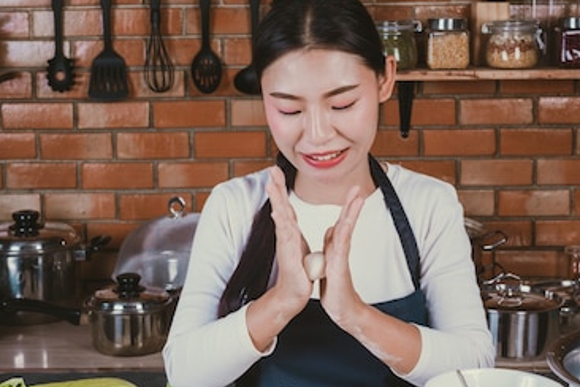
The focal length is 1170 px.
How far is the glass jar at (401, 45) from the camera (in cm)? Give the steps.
Edge pixels: (399, 20), (399, 71)
Real span ≈ 13.3 cm
Span in the image = 71 - 20 = 51 px
Distance = focal length · real span / span in the image = 1170 · 13.3 / 51 = 305.1 cm
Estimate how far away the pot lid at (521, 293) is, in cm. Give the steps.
Edge pixels: (483, 299), (558, 301)
Real span ≈ 18.3 cm
Span in the image = √((558 - 483)² + (301 - 299)²) = 75 px
Distance = focal length · real span / span in the image = 1170 · 18.3 / 75 = 285.5 cm
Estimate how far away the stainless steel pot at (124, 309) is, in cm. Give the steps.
Edge pixels: (81, 310), (174, 310)
Real span ≈ 22.8 cm
Span in the image = 174 - 81 = 93 px
Distance = focal length · real span / span in the image = 1170 · 22.8 / 93 = 286.8 cm
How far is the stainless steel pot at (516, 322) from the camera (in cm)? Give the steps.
Edge pixels: (514, 275), (514, 360)
Real span ≈ 20.4 cm
Span in the image = 360 - 275 = 85 px
Distance = focal length · real span / span in the image = 1170 · 20.4 / 85 = 280.8 cm
